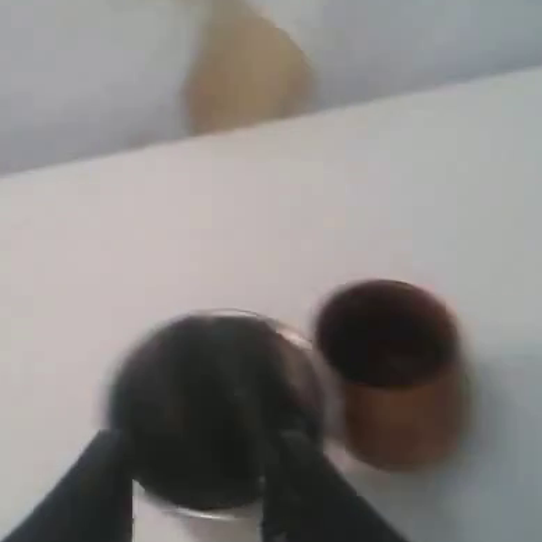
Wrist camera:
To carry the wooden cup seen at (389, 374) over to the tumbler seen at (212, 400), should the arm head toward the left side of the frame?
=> yes
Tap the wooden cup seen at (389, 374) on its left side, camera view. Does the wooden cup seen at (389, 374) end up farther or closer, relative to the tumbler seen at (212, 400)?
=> farther
